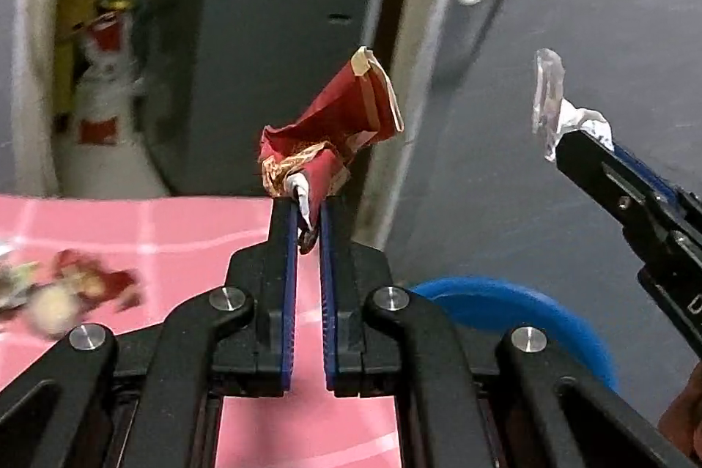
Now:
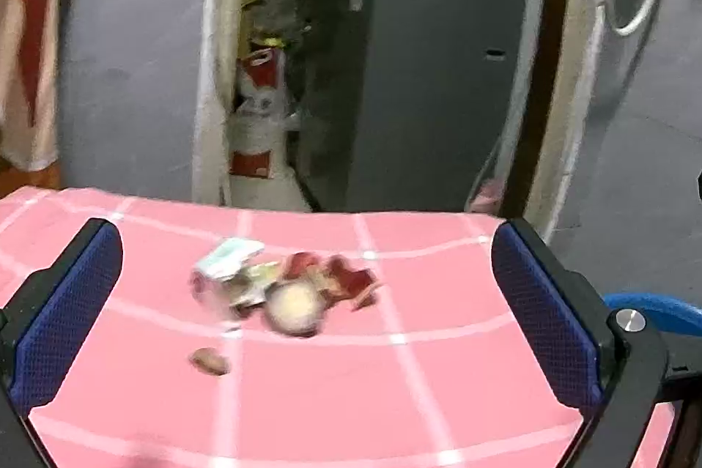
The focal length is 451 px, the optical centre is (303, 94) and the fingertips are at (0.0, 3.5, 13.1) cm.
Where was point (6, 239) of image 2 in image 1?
out of view
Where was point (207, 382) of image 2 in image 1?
out of view
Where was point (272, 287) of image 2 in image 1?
[32, 289]
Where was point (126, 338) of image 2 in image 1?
out of view
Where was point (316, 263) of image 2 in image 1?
[78, 262]
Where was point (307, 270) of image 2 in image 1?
[66, 271]
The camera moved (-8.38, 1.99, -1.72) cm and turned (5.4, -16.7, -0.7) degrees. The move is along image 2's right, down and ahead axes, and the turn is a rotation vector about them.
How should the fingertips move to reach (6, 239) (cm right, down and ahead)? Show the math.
Match in image 1: out of view, so can't triangulate
Depth: about 25.3 cm
Right of the camera: about -20.8 cm
Down from the camera: about 10.1 cm
Offset = (right, down, depth) - fingertips = (-20.8, 10.1, 25.3) - (0.0, 3.5, 13.1) = (-20.8, 6.6, 12.2) cm
Is that point where the fingertips would close? no
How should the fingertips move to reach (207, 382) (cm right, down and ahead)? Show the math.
Match in image 1: out of view, so can't triangulate
Depth: about 20.2 cm
Right of the camera: about -5.1 cm
Down from the camera: about 15.4 cm
Offset = (right, down, depth) - fingertips = (-5.1, 15.4, 20.2) - (0.0, 3.5, 13.1) = (-5.1, 11.9, 7.1) cm
Is that point where the fingertips would close? no
